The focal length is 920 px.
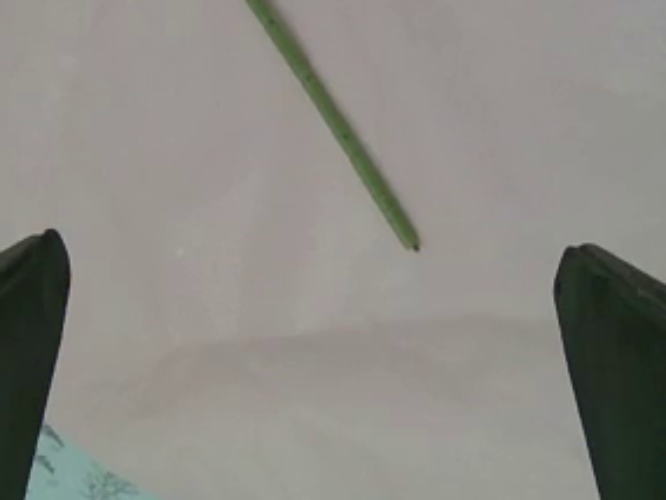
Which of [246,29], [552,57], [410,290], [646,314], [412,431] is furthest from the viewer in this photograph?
[412,431]

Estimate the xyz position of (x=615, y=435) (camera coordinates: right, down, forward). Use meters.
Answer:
(0.037, 0.024, 0.125)

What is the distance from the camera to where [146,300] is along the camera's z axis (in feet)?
1.240

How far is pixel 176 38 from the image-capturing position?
1.038 feet

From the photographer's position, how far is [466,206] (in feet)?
1.006

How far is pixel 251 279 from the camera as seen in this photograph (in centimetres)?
35.3

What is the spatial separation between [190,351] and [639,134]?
0.199 metres

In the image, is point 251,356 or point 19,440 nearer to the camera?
point 19,440

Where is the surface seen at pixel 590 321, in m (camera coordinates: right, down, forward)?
(0.037, 0.010, 0.136)

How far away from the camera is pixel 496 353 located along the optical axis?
0.328 meters

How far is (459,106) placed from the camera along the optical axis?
291 mm

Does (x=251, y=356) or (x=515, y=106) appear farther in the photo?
(x=251, y=356)

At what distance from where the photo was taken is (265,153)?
0.325 metres

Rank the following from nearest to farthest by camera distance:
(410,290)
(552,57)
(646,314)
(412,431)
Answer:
(646,314) < (552,57) < (410,290) < (412,431)

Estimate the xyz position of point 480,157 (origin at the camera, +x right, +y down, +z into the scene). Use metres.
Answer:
(0.047, -0.030, 0.297)

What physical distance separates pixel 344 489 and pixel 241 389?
2.28 inches

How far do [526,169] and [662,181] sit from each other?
0.134ft

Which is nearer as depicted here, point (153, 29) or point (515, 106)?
point (515, 106)

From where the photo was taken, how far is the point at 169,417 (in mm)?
403

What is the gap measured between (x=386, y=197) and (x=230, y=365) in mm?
108

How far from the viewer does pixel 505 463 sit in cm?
34.9

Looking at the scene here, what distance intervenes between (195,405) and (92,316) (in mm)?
57

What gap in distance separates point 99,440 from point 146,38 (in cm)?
19.7
